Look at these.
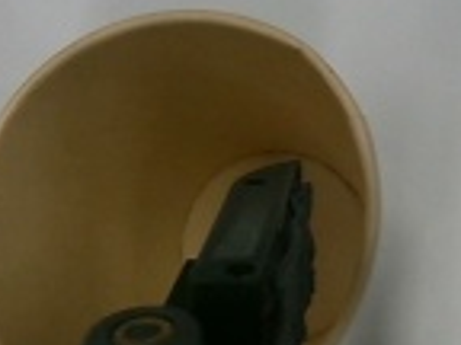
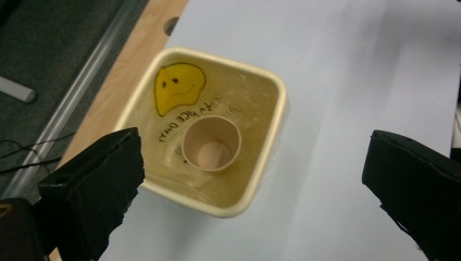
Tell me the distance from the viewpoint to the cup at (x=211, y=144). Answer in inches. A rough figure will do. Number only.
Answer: 15
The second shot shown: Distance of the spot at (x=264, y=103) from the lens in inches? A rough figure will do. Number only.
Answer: 12
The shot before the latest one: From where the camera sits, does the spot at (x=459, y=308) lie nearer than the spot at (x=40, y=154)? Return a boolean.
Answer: false
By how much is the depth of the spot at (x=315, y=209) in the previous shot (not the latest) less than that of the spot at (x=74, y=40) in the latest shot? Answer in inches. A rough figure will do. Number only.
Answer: 45
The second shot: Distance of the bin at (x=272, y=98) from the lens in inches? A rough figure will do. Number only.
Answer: 10
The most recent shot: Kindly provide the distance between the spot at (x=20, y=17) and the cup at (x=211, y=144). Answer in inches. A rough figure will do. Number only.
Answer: 69
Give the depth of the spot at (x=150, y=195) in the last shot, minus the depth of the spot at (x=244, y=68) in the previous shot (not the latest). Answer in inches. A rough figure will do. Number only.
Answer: 9
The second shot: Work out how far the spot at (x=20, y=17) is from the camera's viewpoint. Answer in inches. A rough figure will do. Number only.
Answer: 56
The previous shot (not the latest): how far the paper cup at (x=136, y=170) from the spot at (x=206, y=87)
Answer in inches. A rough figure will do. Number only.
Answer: 1
